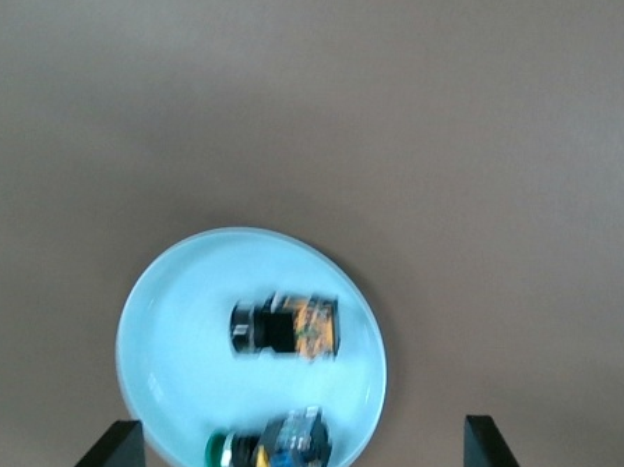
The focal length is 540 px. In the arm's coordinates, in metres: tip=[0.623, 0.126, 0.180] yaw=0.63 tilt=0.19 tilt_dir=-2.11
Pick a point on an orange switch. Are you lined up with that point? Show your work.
Orange switch: at (291, 325)
Where the gripper would land: (377, 271)
Offset right in the image ≈ -0.050 m
Offset up in the image ≈ -0.028 m
Image right, in the arm's axes = (cos(yaw), sin(yaw)) = (cos(0.63), sin(0.63)) = (0.808, 0.589)
Image up, in the arm's axes = (-sin(yaw), cos(yaw)) = (-0.589, 0.808)
Move = offset right · image right + offset up · image up = -0.050 · (0.808, 0.589) + (-0.028) · (-0.589, 0.808) = (-0.024, -0.052) m
Target = tip + move = (0.623, 0.126) + (-0.024, -0.052) = (0.599, 0.074) m
Length of the move = √((-0.024)² + (-0.052)²) = 0.057 m
Lined up (within 0.02 m)? 0.057 ≥ 0.02, so no
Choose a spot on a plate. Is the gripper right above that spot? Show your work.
Plate: at (169, 328)
Where the gripper would land: (377, 271)
Offset right in the image ≈ -0.146 m
Offset up in the image ≈ -0.044 m
Image right, in the arm's axes = (cos(yaw), sin(yaw)) = (cos(0.63), sin(0.63)) = (0.808, 0.589)
Image up, in the arm's axes = (-sin(yaw), cos(yaw)) = (-0.589, 0.808)
Move = offset right · image right + offset up · image up = -0.146 · (0.808, 0.589) + (-0.044) · (-0.589, 0.808) = (-0.092, -0.122) m
Target = tip + move = (0.623, 0.126) + (-0.092, -0.122) = (0.531, 0.004) m
Length of the move = √((-0.092)² + (-0.122)²) = 0.153 m
Lined up (within 0.02 m)? 0.153 ≥ 0.02, so no
